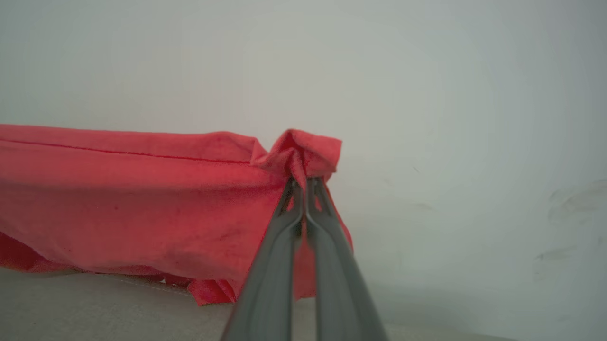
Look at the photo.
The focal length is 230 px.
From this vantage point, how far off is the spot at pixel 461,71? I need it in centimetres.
23.0
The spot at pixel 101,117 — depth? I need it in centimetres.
28.8
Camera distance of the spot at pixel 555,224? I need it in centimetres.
29.7
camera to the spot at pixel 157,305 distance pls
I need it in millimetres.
241
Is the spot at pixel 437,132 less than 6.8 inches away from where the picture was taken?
No
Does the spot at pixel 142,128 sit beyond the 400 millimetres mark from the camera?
No
